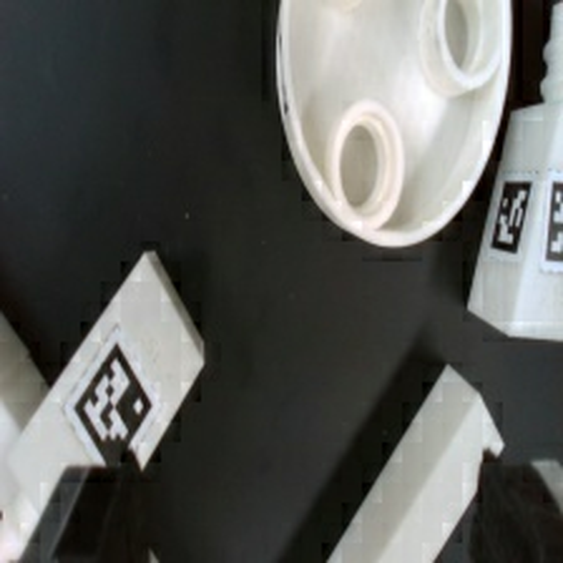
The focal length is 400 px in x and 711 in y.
- What's the depth of the white seat disc at pixel <340, 76> in this frame?
Options: 133mm | 194mm
- 194mm
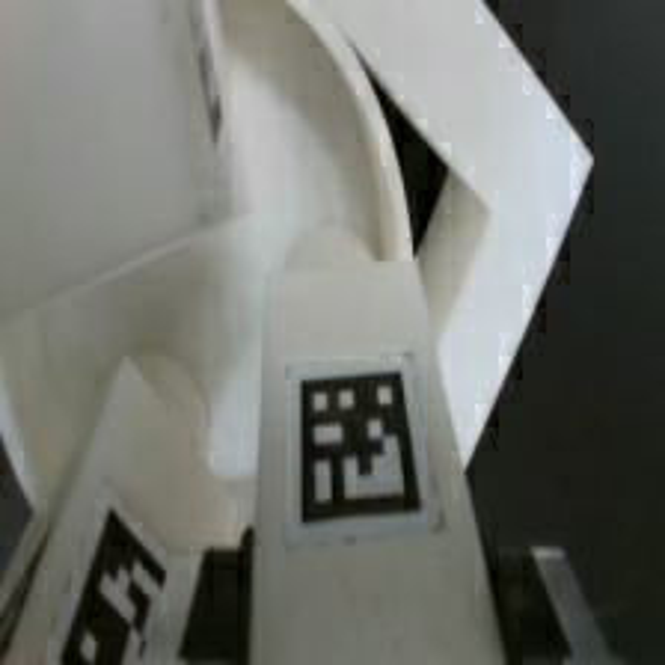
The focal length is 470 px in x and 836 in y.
- What's the depth of the spot at pixel <639, 423> in this frame?
Options: 97mm | 177mm
- 177mm
